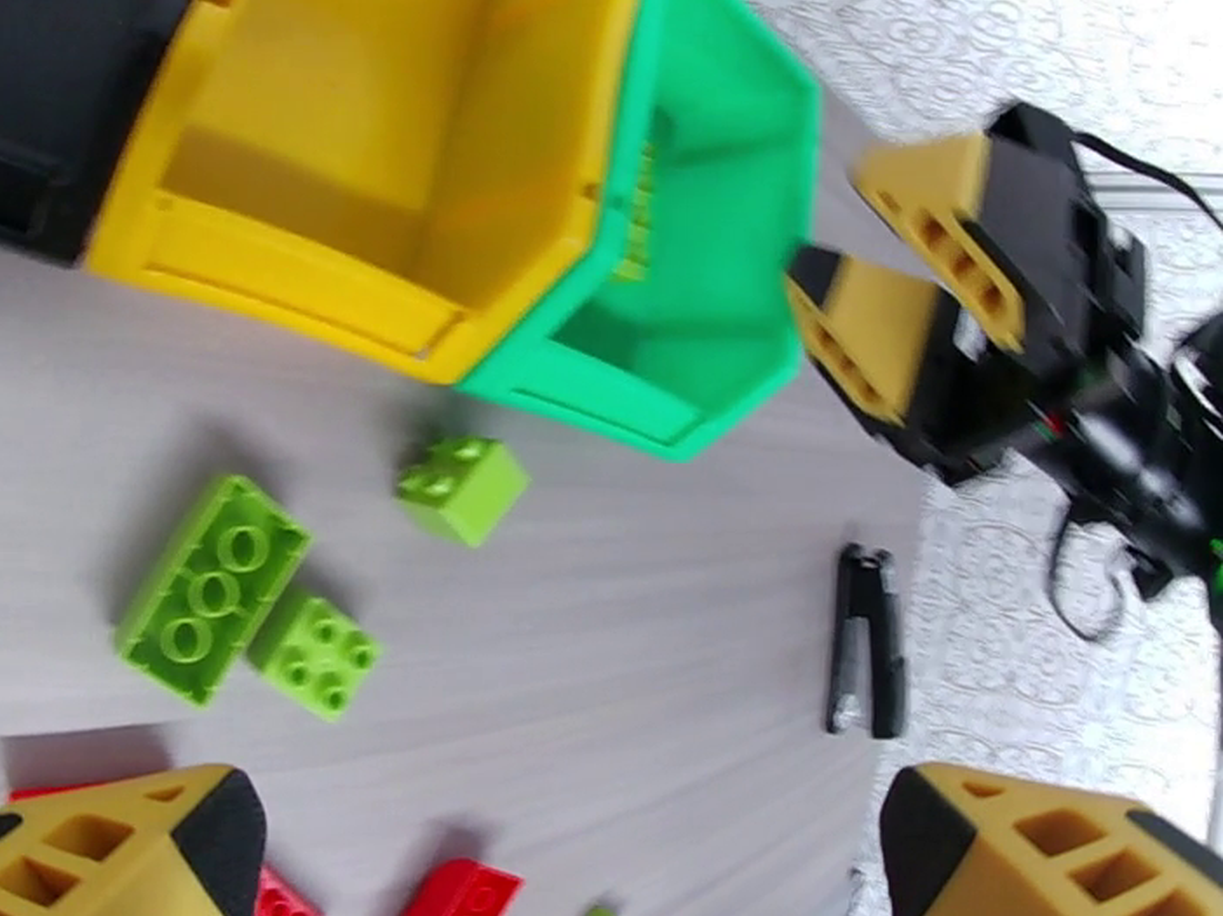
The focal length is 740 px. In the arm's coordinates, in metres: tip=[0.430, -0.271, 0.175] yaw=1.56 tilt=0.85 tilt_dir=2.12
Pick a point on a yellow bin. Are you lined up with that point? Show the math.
Yellow bin: pixel (370, 154)
Spot straight below the gripper: (212, 623)
Gap right in the picture ≈ 0.058 m
Gap up in the picture ≈ 0.149 m
Picture right, in the arm's axes = (cos(yaw), sin(yaw)) = (cos(1.56), sin(1.56)) = (0.011, 1.000)
Picture up, in the arm's axes = (-sin(yaw), cos(yaw)) = (-1.000, 0.011)
Move = gap right × picture right + gap up × picture up = 0.058 × (0.011, 1.000) + 0.149 × (-1.000, 0.011) = (-0.148, 0.060) m
Target = tip + move = (0.430, -0.271) + (-0.148, 0.060) = (0.282, -0.211) m
Length of the move = √((-0.148)² + 0.060²) = 0.160 m
Lined up (within 0.02 m)? 0.160 ≥ 0.02, so no
